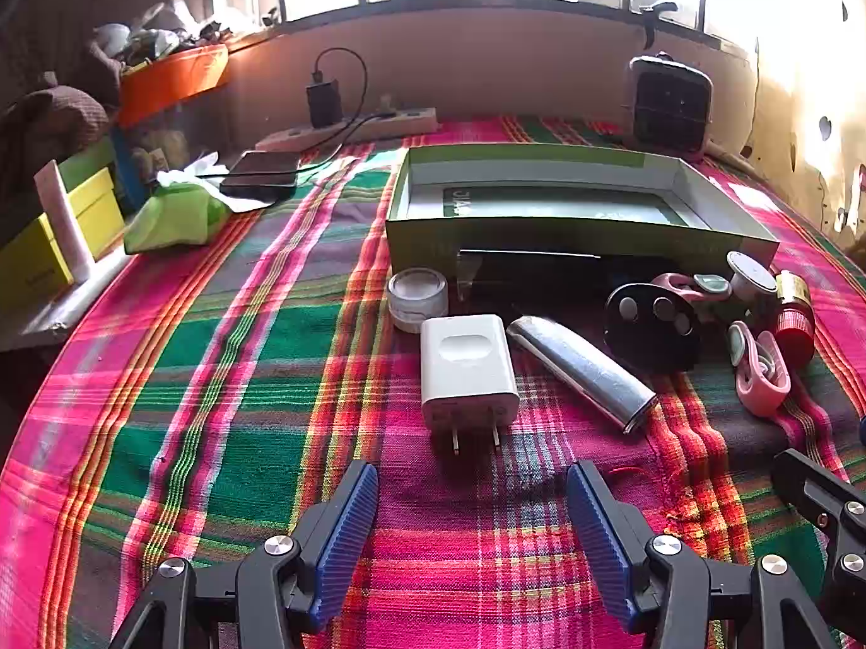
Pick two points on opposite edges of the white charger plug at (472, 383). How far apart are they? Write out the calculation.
Real size ≈ 3.1 cm
Opposite edges: (421, 387), (515, 381)
Size in pixels = sqrt((515 - 421)^2 + (387 - 381)^2) = 94 px
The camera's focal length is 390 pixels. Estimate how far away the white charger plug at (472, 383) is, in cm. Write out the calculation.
Distance = focal length * real size / size in pixels = 390 * 3.1 / 94 = 12.9 cm
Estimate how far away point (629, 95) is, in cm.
35.9
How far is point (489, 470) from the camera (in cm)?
12.7
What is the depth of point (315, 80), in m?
0.396
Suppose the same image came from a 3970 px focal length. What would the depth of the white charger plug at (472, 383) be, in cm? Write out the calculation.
Distance = focal length * real size / size in pixels = 3970 * 3.1 / 94 = 130.9 cm
